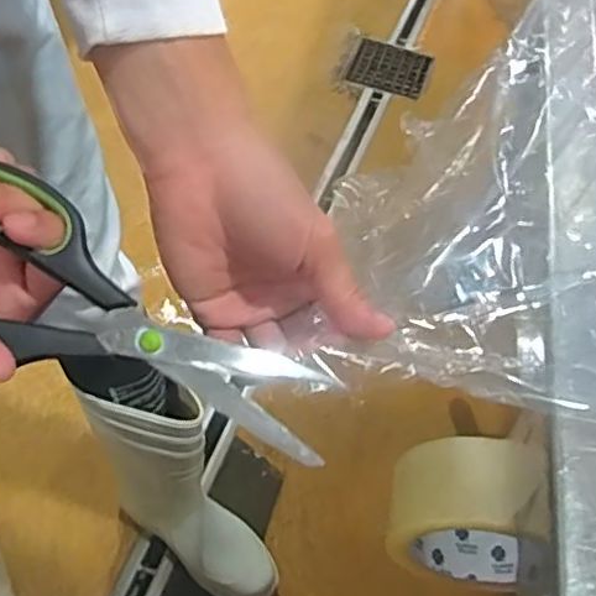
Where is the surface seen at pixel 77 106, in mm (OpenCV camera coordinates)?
(-171, -148, 596)

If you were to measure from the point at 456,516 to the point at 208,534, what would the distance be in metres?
0.708

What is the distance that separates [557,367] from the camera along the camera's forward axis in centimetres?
36.5

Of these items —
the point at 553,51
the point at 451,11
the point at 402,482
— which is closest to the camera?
the point at 402,482

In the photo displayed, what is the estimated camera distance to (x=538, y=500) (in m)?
0.382

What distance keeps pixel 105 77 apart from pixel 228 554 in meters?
0.849

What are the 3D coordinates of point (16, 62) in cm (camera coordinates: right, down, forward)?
(-19.3, -16.2, 52.9)

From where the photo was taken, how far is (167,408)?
840mm

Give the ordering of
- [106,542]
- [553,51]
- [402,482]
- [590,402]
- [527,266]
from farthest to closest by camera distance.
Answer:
[106,542] > [553,51] > [402,482] > [527,266] > [590,402]

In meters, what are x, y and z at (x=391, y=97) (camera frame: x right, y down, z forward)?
(0.237, -0.509, 1.920)

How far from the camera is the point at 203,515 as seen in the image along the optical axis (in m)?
1.066

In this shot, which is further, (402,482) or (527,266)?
(402,482)

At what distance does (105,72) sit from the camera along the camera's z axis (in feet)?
1.106

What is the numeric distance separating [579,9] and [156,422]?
575 mm

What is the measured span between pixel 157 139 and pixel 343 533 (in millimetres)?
940

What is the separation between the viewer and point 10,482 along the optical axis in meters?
1.201

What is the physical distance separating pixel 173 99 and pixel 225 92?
26 mm

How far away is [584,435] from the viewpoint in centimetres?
34.1

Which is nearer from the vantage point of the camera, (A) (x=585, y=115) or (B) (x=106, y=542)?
(A) (x=585, y=115)

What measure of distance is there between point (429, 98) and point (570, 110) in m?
1.497

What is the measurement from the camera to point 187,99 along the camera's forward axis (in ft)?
1.098

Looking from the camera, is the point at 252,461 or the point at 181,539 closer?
the point at 181,539

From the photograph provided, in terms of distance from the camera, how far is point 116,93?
1.109ft
